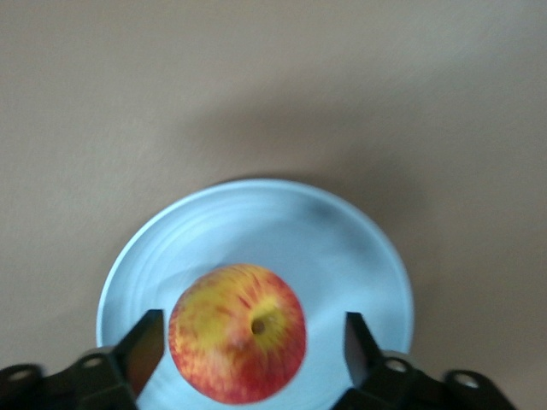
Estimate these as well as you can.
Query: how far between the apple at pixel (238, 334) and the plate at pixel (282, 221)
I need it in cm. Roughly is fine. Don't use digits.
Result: ten centimetres
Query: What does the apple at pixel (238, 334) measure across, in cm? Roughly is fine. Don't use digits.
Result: six centimetres
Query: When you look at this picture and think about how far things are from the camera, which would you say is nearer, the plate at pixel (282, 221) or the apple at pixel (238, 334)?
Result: the apple
